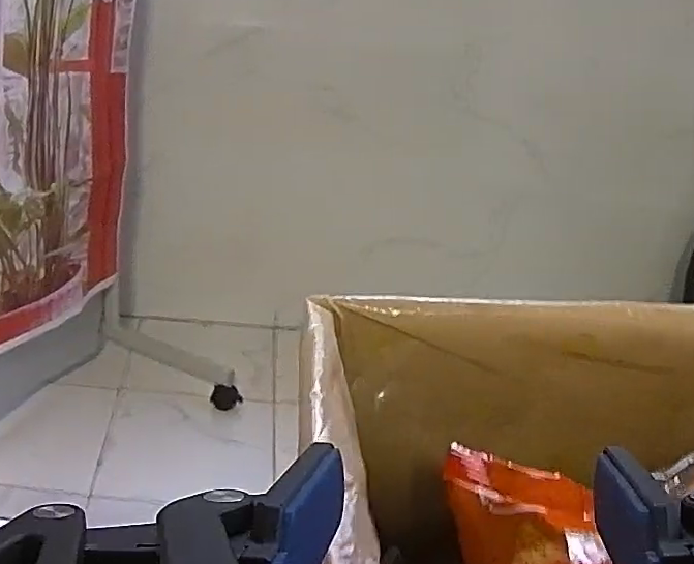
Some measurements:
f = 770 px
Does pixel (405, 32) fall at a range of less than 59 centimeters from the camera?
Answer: Nope.
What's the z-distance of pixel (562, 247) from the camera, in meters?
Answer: ~1.595 meters.
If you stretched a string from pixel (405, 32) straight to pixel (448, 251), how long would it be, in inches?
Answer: ~18.3 inches.
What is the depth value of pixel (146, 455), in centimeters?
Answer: ~119.9 centimeters.
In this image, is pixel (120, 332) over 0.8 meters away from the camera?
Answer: Yep.
